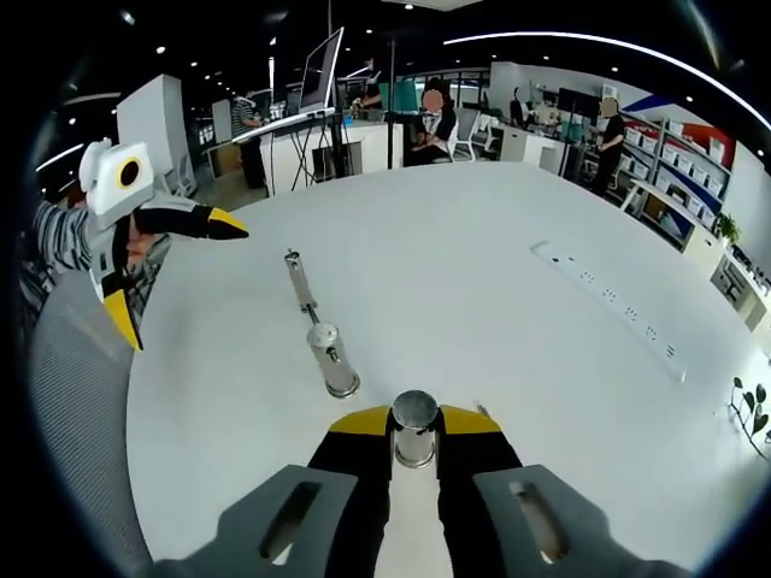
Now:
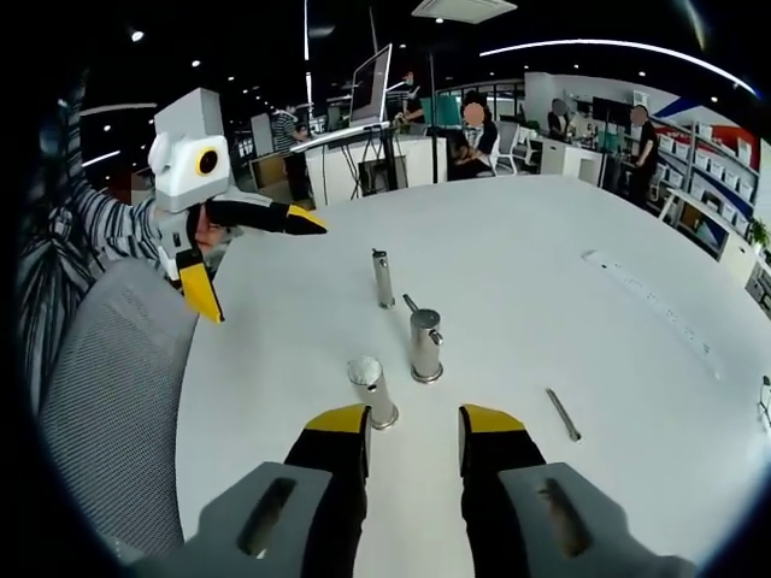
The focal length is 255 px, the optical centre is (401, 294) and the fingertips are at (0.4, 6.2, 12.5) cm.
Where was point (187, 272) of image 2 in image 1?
[109, 301]
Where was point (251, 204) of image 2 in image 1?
[174, 209]
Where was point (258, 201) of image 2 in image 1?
[181, 206]
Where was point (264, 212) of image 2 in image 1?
[187, 218]
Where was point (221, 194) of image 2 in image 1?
[147, 202]
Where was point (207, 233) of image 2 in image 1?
[138, 241]
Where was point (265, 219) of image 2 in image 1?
[189, 225]
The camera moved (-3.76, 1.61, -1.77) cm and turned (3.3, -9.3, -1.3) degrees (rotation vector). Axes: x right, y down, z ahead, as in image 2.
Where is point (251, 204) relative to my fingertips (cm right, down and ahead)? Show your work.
In image 1: (174, 209)
Lens distortion: too large to triangulate
Estimated depth ~ 22.0 cm
Right of the camera ~ -15.7 cm
Down from the camera ~ -9.5 cm
Offset = (right, down, depth) - fingertips = (-15.7, -9.5, 22.0) - (0.4, 6.2, 12.5) = (-16.1, -15.7, 9.5) cm
If I closed now, would that point be between the fingertips? no
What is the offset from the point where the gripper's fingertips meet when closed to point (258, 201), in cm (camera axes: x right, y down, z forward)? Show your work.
In image 1: (181, 206)
Lens distortion: too large to triangulate
Estimated depth ~ 22.8 cm
Right of the camera ~ -15.3 cm
Down from the camera ~ -10.0 cm
Offset = (right, down, depth) - fingertips = (-15.3, -10.0, 22.8) - (0.4, 6.2, 12.5) = (-15.7, -16.2, 10.3) cm
If I closed now, would that point be between the fingertips? no
